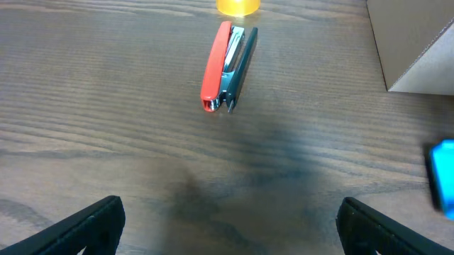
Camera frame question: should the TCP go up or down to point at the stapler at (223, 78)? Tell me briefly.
Up in the wrist-cam view.
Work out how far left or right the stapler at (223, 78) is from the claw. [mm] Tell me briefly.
It's 5 mm left.
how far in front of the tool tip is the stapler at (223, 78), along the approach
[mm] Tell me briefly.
132 mm more.
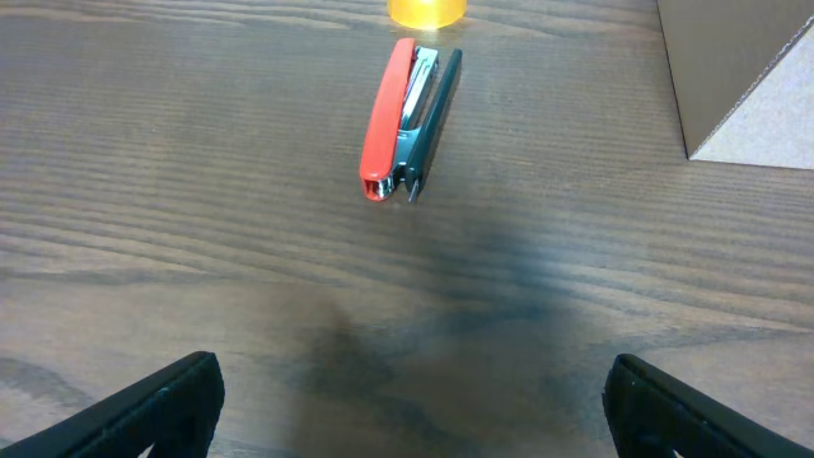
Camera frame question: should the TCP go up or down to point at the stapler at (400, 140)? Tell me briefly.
Up in the wrist-cam view.
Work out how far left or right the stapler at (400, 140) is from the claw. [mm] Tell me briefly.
It's 5 mm left.
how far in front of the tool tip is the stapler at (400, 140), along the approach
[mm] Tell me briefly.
132 mm more.
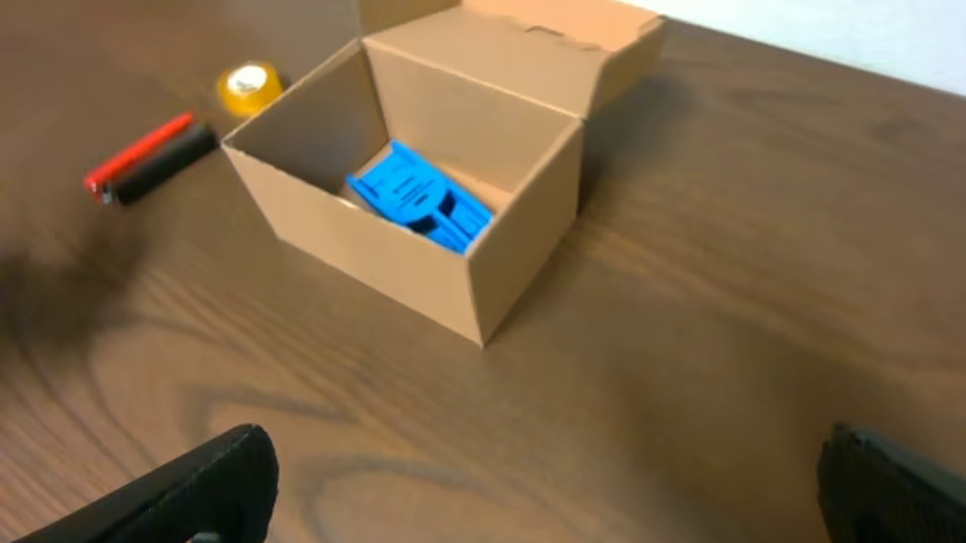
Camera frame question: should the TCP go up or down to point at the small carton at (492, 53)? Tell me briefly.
Up in the wrist-cam view.
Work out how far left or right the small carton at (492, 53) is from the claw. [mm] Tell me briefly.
It's 42 mm left.
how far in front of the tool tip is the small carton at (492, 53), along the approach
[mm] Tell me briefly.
382 mm more.
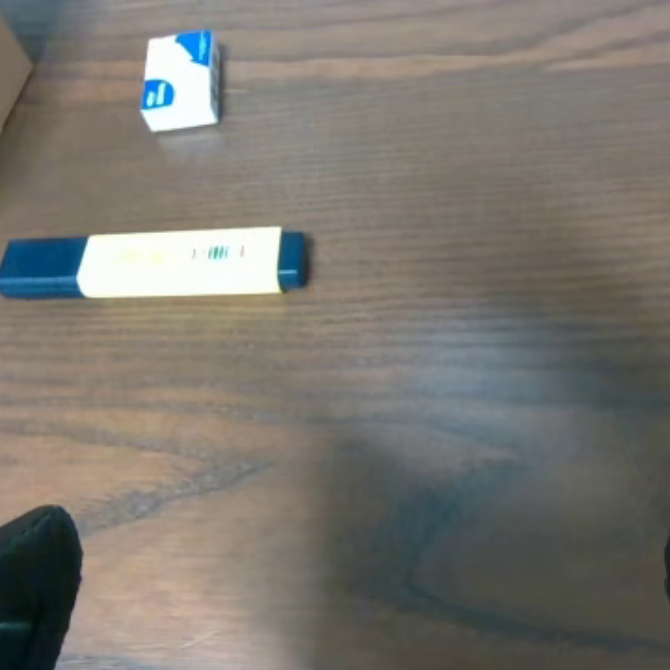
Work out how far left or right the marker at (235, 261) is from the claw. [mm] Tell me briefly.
It's 49 mm left.
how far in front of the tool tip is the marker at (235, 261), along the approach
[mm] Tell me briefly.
137 mm more.
